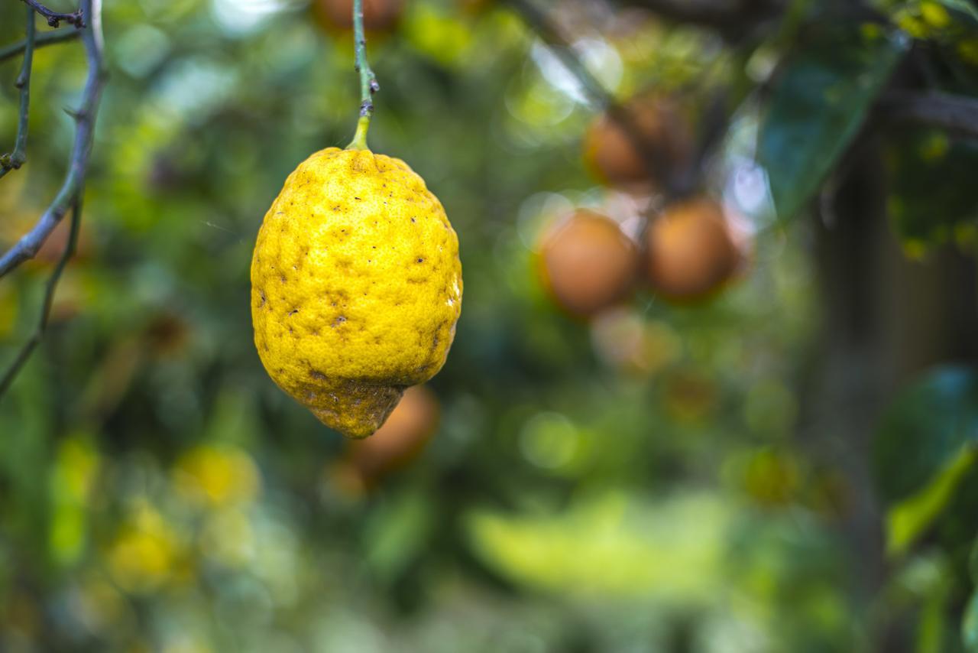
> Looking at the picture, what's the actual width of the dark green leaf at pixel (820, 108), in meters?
~0.041 m.
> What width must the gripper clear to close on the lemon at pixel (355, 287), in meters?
~0.075 m.
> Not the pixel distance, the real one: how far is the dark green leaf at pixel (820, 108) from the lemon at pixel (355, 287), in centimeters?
~23.1 cm.
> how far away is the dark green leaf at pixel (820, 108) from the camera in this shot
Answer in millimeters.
~579 mm.
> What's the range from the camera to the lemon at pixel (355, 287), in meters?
~0.476 m.
